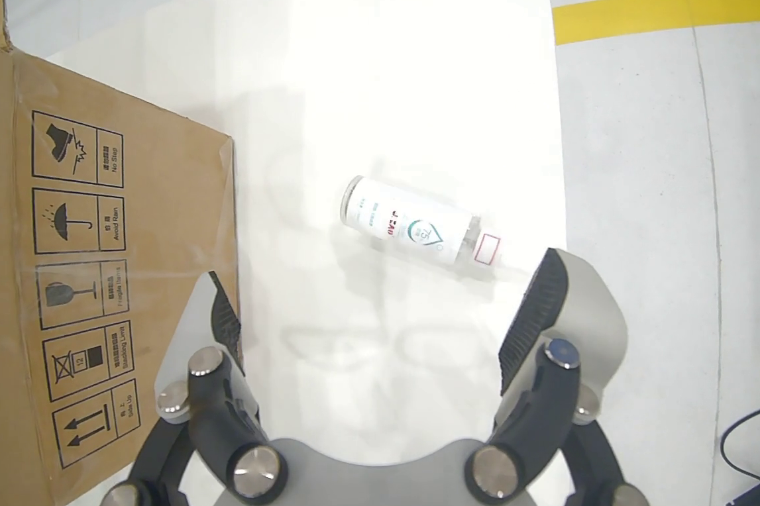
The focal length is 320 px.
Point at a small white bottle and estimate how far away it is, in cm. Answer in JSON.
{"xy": [443, 233], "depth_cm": 20.5}
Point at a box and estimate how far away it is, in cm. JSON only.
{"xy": [105, 209], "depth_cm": 18.3}
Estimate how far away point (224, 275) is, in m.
0.275
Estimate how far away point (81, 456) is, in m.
0.166
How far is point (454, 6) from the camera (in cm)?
23.6
